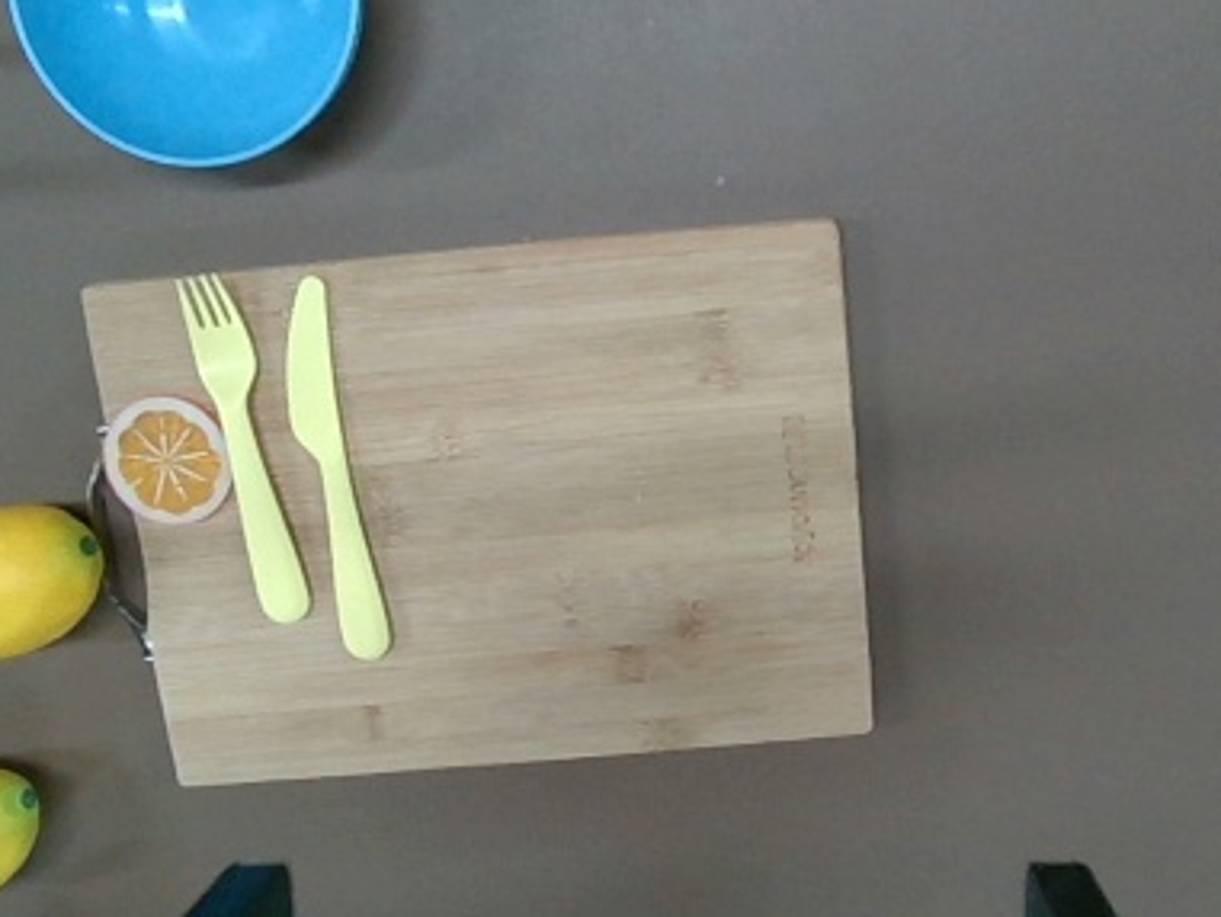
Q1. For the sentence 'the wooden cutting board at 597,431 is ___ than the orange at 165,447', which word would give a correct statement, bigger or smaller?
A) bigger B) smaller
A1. A)

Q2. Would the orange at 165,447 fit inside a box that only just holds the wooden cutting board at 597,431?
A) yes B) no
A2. A)

